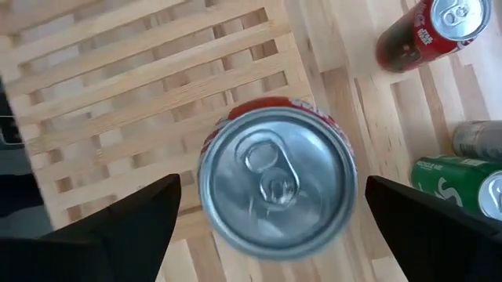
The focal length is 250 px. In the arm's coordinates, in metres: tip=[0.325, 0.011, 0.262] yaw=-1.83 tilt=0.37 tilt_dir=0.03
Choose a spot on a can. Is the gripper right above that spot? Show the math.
Can: pixel (274, 180)
Where the gripper would land: (280, 184)
Gap right in the image ≈ -0.001 m
Gap up in the image ≈ 0.005 m
Image right, in the arm's axes = (cos(yaw), sin(yaw)) = (cos(-1.83), sin(-1.83)) = (-0.256, -0.967)
Image up, in the arm's axes = (-sin(yaw), cos(yaw)) = (0.967, -0.256)
Move = gap right × image right + gap up × image up = -0.001 × (-0.256, -0.967) + 0.005 × (0.967, -0.256) = (0.005, 0.000) m
Goal = tip + move = (0.325, 0.011) + (0.005, 0.000) = (0.330, 0.011) m
Distance to move = √(0.005² + 0.000²) = 0.005 m
Lined up (within 0.02 m)? 0.005 < 0.02, so yes
